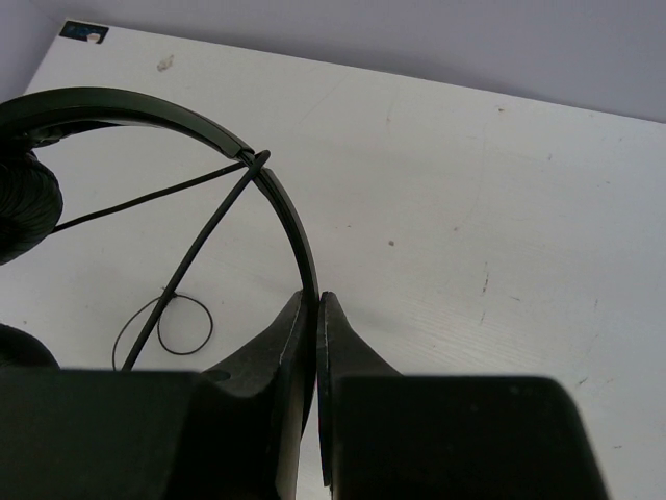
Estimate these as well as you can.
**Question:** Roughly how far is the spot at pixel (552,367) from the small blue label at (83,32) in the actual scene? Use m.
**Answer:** 0.89 m.

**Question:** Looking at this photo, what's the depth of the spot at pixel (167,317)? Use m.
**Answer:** 0.52 m.

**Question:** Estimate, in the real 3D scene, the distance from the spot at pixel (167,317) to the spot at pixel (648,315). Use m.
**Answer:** 0.54 m.

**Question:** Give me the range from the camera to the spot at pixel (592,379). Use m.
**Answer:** 0.39 m.

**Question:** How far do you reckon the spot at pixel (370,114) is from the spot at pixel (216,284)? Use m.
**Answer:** 0.29 m.

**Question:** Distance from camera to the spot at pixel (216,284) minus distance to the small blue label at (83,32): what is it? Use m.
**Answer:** -0.20 m.

